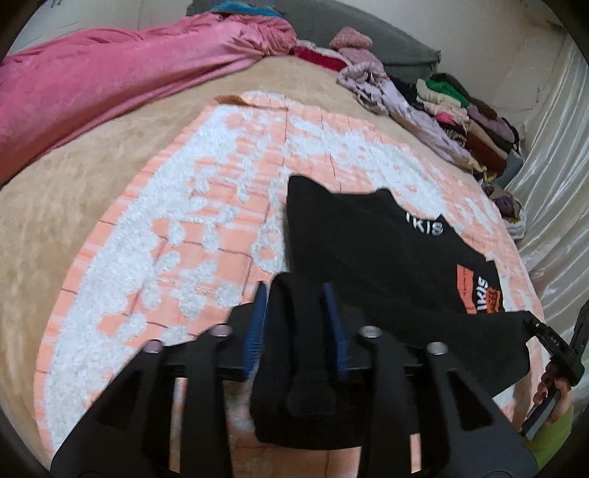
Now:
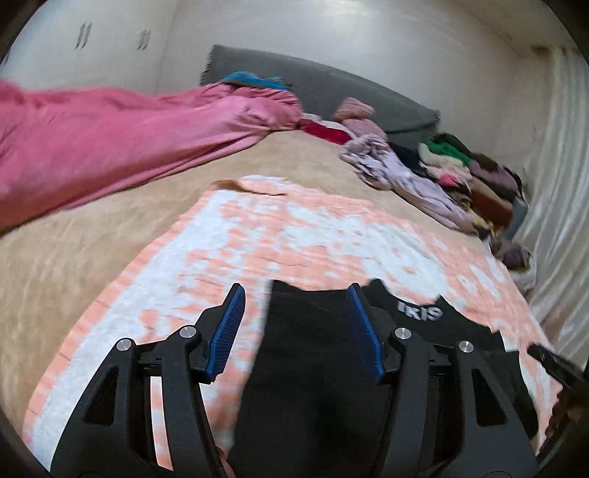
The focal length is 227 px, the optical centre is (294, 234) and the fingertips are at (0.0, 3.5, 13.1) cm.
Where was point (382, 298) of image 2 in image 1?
[390, 205]
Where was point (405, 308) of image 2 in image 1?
[410, 219]
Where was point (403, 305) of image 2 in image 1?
[408, 215]
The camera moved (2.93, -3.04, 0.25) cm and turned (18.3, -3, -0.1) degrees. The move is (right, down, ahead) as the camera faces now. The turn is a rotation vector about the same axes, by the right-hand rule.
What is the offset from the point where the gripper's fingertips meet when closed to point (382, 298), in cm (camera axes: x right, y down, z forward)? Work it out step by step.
In image 1: (390, 205)
Lens distortion: small
Corrected for the turn = (390, 205) rotated by (-18.3, 3, 0.1) degrees = (406, 279)
Shift in x = 406 - 382 = 24 px
Pixels from centre = 406 - 294 = 112 px
Depth = (focal length * move right - pixels from centre * move ahead) / shift = (227 * 2.93 - 112 * 0.25) / 24 = (665.11 - 28) / 24 = 637.11 / 24 = 26.5 cm
Right of the camera ~ 11.2 cm
Down from the camera ~ 8.2 cm
Offset = (right, down, depth) - fingertips = (11.2, 8.2, 26.5) - (0.0, 3.5, 13.1) = (11.2, 4.7, 13.4) cm
If I closed now, would that point be between the fingertips? no
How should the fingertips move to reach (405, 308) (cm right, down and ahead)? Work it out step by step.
In image 1: (410, 219)
Lens distortion: noticeable, but triangulation still works here
Corrected for the turn = (410, 219) rotated by (-18.3, 3, 0.1) degrees = (429, 294)
Shift in x = 429 - 405 = 24 px
Pixels from centre = 429 - 294 = 135 px
Depth = (focal length * move right - pixels from centre * move ahead) / shift = (227 * 2.93 - 135 * 0.25) / 24 = (665.11 - 33.75) / 24 = 631.36 / 24 = 26.3 cm
Right of the camera ~ 14.7 cm
Down from the camera ~ 9.9 cm
Offset = (right, down, depth) - fingertips = (14.7, 9.9, 26.3) - (0.0, 3.5, 13.1) = (14.7, 6.4, 13.2) cm
If I closed now, would that point be between the fingertips? no
